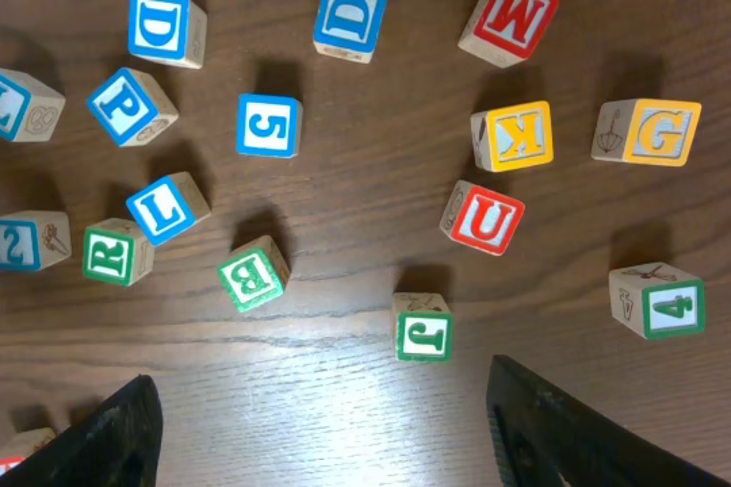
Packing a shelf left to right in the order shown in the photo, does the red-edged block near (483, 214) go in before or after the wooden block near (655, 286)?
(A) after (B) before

(B)

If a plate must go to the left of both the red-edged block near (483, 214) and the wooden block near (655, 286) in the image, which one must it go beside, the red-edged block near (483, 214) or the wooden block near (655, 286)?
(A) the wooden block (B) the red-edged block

(B)

